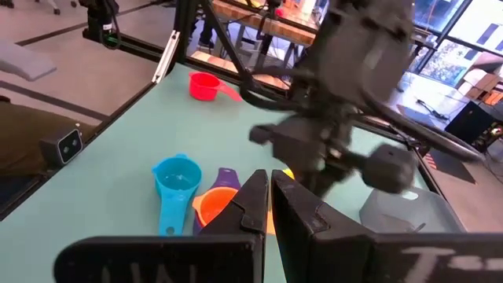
To grab the light-blue handle at column 174, row 203, do I steer left or right?
left
Robot, how far are your fingertips from the light blue cup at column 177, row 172? (Unit: mm) No need to be exact.
343
I want to point straight at the light-blue handle at column 174, row 203. In my camera view, up or down?
down
